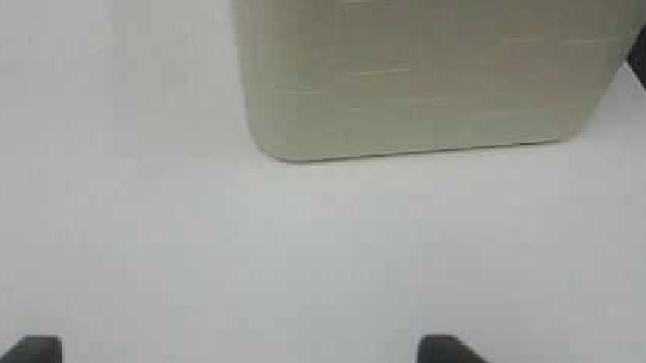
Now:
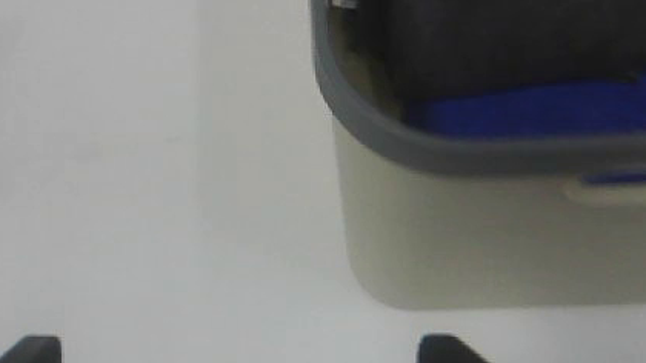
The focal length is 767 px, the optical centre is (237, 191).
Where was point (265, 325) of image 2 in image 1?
[172, 187]
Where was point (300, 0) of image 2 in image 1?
out of view
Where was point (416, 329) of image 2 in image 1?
[310, 184]
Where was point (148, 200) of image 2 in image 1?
[64, 100]
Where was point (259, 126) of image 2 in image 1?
[168, 46]
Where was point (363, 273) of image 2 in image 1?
[260, 126]
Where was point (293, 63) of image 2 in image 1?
[198, 3]
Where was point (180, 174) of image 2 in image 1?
[95, 81]
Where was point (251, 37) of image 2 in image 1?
out of view
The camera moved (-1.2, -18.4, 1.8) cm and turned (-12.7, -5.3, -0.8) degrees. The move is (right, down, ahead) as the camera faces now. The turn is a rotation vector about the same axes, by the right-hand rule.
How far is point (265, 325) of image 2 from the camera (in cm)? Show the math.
Same point in image 1: (172, 187)
Lens distortion: small
Corrected for the turn = (172, 187) rotated by (12.7, 5.3, 0.8) degrees = (244, 14)
Parallax in y = 14 − 325 = -311 px
Pixels from centre = 14 − 191 = -177 px
Depth = (focal length × move down − pixels from centre × move ahead) ÷ parallax = (767 × (-18.4) − (-177) × 1.8) ÷ (-311) = (-14112.8 − (-318.6)) ÷ (-311) = -13794.2 ÷ (-311) = 44.4 cm
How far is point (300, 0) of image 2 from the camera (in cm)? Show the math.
Same point in image 1: out of view, so can't triangulate
Estimated depth ≈ 55.3 cm
